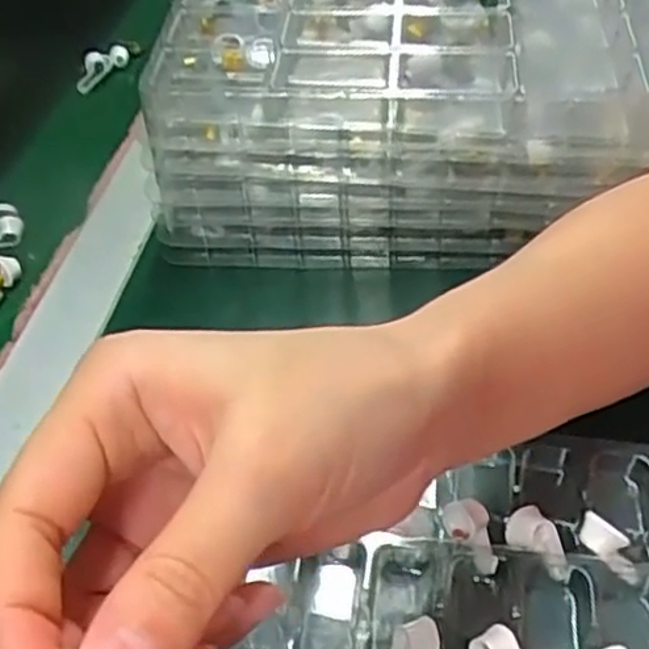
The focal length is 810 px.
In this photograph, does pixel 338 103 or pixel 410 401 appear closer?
pixel 410 401

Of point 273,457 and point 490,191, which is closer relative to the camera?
point 273,457

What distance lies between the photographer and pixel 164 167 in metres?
0.402

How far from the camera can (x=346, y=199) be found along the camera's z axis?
15.98 inches

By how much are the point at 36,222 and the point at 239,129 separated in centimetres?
68.7

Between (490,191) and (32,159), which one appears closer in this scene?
(490,191)

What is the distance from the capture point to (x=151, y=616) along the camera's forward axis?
150mm

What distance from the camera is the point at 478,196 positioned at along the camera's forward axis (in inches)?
15.59

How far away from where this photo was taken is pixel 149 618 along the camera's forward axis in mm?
150

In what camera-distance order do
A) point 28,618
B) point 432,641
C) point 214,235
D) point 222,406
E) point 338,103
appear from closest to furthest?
point 28,618, point 222,406, point 432,641, point 338,103, point 214,235

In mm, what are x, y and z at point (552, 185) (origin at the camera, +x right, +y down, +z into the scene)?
(110, -67, 391)

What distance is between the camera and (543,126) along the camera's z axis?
0.377 meters

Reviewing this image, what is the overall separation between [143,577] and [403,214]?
0.284 m

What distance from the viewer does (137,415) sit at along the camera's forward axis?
17.4cm

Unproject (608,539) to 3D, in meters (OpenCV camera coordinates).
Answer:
(0.098, 0.074, 0.275)

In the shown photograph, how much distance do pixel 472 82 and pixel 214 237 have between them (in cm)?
15.5

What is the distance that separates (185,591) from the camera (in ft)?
0.502

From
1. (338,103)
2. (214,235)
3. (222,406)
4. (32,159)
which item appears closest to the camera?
(222,406)

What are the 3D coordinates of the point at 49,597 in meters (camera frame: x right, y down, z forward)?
(-0.053, 0.052, 0.154)

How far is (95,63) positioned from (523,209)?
1.368 ft

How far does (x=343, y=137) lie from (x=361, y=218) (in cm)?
4.5

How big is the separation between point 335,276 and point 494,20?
156 millimetres

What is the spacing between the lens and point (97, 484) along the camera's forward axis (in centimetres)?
16.9
